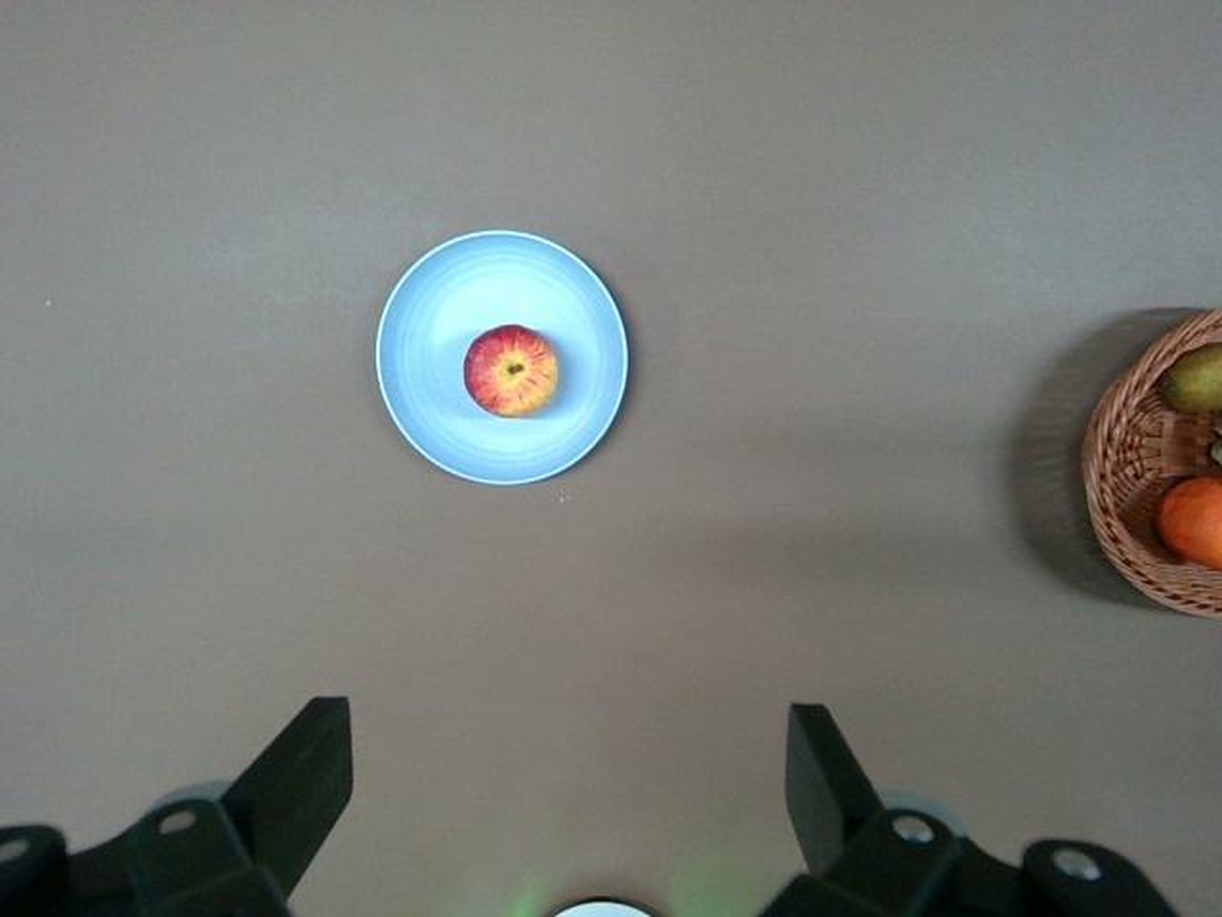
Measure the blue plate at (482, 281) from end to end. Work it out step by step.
True span ≈ 19.9 cm
Opposite edges: (502, 232), (502, 484)
Apparent span = 484 - 232 = 252 px
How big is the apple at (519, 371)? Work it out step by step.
True span ≈ 6.9 cm
Opposite edges: (464, 371), (558, 371)
Apparent span = 558 - 464 = 94 px
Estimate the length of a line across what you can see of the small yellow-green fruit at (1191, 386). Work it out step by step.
True span ≈ 4.7 cm
Opposite edges: (1191, 350), (1191, 413)
Apparent span = 413 - 350 = 63 px
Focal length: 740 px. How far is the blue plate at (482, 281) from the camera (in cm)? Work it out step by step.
Distance from the camera = focal length × true span / apparent span = 740 × 19.9 / 252 = 58.4 cm
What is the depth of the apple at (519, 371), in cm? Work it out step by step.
Distance from the camera = focal length × true span / apparent span = 740 × 6.9 / 94 = 54.3 cm
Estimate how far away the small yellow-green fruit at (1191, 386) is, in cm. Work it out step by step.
Distance from the camera = focal length × true span / apparent span = 740 × 4.7 / 63 = 55.2 cm
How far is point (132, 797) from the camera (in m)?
0.684
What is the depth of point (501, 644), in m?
0.651
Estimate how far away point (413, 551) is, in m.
0.638
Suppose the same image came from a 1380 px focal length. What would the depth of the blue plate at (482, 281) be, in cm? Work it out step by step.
Distance from the camera = focal length × true span / apparent span = 1380 × 19.9 / 252 = 109.0 cm
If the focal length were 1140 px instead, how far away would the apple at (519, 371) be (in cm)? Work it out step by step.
Distance from the camera = focal length × true span / apparent span = 1140 × 6.9 / 94 = 83.7 cm
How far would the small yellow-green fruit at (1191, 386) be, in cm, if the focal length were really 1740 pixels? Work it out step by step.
Distance from the camera = focal length × true span / apparent span = 1740 × 4.7 / 63 = 129.8 cm
